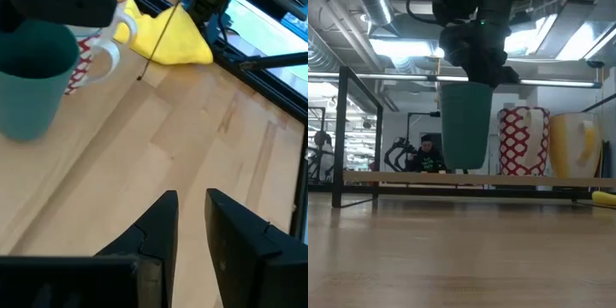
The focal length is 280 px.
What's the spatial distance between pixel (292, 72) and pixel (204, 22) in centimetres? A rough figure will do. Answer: Estimated: 29cm.
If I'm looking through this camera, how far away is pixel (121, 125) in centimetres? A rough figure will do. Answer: Its depth is about 45cm.
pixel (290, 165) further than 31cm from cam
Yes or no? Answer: yes
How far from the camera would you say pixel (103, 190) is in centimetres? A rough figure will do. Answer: Approximately 38cm.
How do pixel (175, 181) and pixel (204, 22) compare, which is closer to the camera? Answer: It looks like pixel (175, 181) is nearer.
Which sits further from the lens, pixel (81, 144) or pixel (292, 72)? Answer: It's pixel (292, 72).
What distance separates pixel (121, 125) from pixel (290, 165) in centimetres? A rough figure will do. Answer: Around 36cm.
